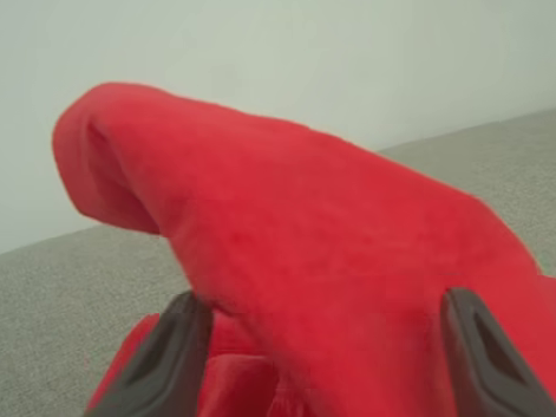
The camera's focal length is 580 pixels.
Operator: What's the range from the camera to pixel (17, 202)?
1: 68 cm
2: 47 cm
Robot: 2
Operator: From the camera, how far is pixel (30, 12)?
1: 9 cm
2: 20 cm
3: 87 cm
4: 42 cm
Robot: 4
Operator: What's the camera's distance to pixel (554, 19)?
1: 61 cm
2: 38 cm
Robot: 1
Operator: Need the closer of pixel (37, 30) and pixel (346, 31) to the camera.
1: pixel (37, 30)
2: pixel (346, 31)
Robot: 1
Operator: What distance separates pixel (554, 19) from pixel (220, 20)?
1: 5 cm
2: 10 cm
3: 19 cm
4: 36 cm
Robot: 4
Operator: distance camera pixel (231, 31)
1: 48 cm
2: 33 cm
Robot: 1
